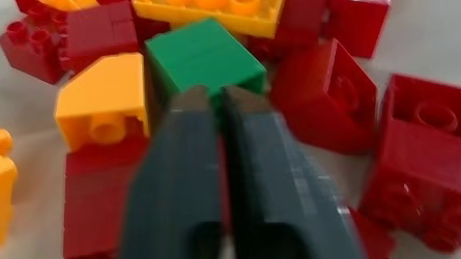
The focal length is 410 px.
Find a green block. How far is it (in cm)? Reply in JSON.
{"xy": [198, 54], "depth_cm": 14.2}
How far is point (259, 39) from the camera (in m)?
0.164
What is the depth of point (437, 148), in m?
0.114
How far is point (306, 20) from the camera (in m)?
0.159
